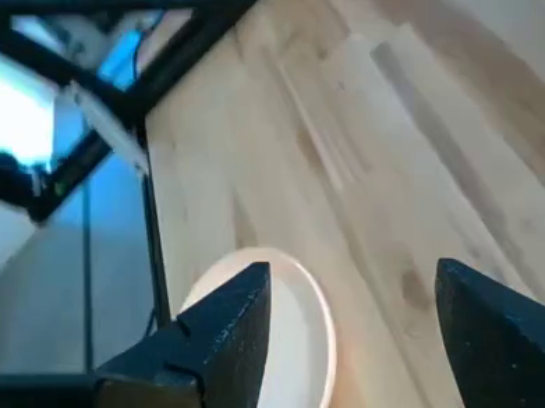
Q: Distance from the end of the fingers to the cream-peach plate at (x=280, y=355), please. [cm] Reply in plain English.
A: Straight-line range from the fingertips to the cream-peach plate at (x=280, y=355): 27.9 cm.
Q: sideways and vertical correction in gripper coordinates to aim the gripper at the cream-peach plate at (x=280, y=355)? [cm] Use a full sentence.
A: The sideways and vertical offset from the gripper's axis to the cream-peach plate at (x=280, y=355) is 3.6 cm to the left and 18.8 cm down.
